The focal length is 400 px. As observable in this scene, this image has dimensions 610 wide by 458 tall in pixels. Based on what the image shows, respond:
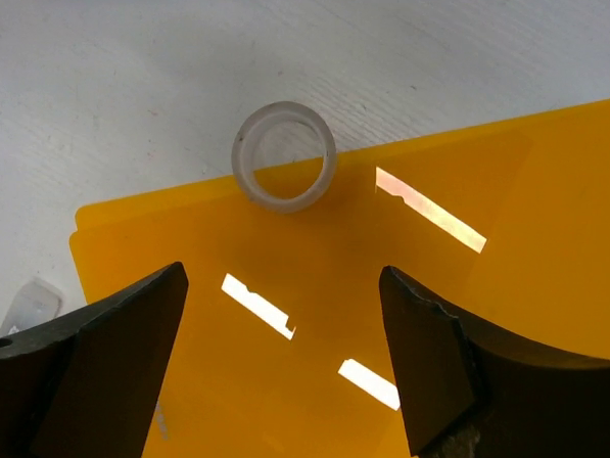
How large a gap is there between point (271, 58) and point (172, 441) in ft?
0.725

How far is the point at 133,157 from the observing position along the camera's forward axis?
0.690 feet

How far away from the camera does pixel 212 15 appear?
0.641 ft

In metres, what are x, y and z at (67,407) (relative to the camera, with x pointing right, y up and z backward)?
(-0.044, -0.033, -0.073)

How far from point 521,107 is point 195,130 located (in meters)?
0.160

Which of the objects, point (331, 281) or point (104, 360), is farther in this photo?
point (331, 281)

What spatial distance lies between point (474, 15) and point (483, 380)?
0.583 ft

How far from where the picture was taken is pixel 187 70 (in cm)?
20.1

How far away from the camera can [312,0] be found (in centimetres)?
19.0

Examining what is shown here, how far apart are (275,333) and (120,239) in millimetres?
100

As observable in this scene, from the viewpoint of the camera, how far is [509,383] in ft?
0.194

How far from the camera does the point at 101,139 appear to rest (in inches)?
8.29

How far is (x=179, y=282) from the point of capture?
14.1 centimetres

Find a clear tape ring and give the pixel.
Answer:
(283, 170)

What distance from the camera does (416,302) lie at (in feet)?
0.346

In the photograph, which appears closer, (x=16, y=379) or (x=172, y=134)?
(x=16, y=379)

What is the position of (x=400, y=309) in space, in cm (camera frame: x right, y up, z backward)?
(2.9, -2.4, -12.1)

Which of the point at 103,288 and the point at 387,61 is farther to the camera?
the point at 103,288
